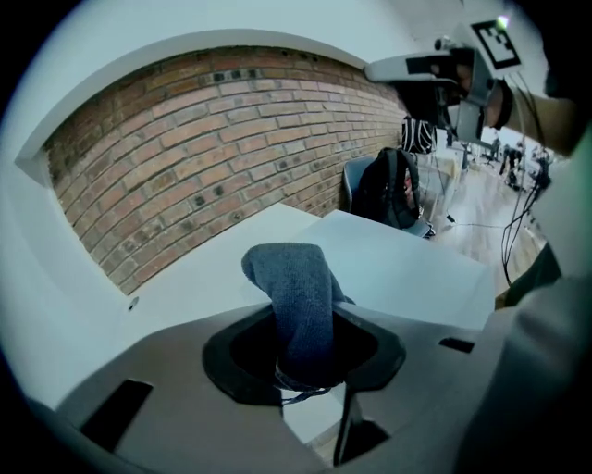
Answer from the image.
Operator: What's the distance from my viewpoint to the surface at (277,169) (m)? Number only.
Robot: 0.567
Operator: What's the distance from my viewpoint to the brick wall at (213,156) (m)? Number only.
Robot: 0.406
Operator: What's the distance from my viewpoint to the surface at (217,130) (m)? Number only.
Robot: 0.377
